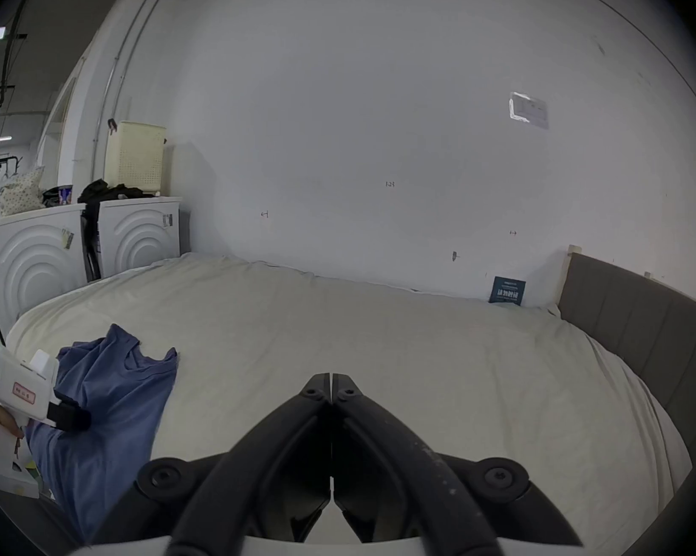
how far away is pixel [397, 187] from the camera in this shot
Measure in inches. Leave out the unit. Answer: 40.4
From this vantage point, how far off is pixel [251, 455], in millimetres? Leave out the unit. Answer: 51
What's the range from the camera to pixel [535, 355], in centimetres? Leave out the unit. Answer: 53.3
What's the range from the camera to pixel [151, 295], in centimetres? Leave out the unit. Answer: 63.5
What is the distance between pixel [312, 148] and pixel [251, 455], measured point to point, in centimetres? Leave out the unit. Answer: 123.7
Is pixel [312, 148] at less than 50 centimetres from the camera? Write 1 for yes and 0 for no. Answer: 0
